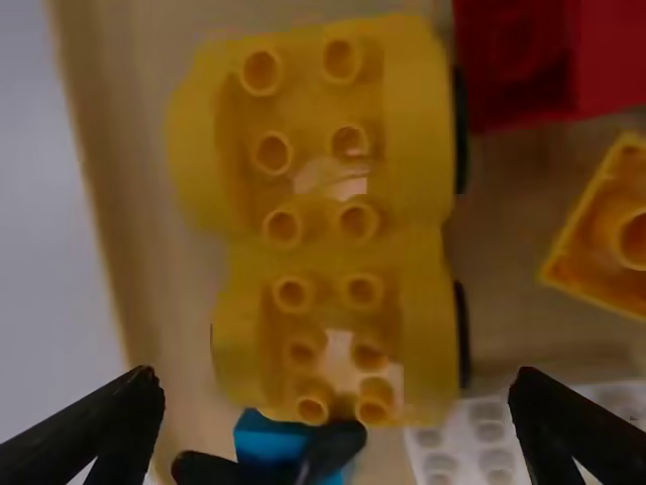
distance left right from fingers to the red block at pixel 525,60 (inches)?
=> right 1.4
How far do the arm's fingertips sit from the white studded plate at pixel 453,434 (inches)?
=> 1.8
How far must the end effector move forward until its tips are level with the red block at pixel 525,60 (inches)?
=> 0.4
Compute the x-y correction (gripper frame, no approach) needed to point the gripper at the tilted yellow block at pixel 606,232. I need it in inches.
=> right 2.2, up 1.6
What is the depth value of the tilted yellow block at pixel 606,232 (inches)?
=> 3.1
